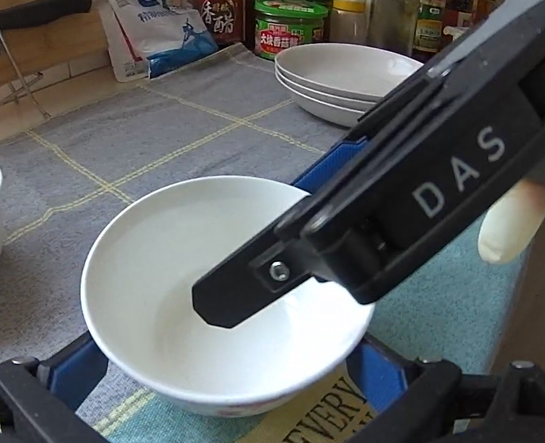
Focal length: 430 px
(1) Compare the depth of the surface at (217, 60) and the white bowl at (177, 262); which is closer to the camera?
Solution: white bowl at (177, 262)
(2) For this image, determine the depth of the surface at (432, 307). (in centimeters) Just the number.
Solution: 22.4
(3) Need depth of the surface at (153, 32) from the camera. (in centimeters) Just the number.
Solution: 48.2
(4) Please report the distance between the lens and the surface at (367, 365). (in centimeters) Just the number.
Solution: 12.0
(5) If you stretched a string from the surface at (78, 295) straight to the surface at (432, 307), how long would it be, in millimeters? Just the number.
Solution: 192
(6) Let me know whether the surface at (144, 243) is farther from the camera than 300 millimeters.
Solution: no
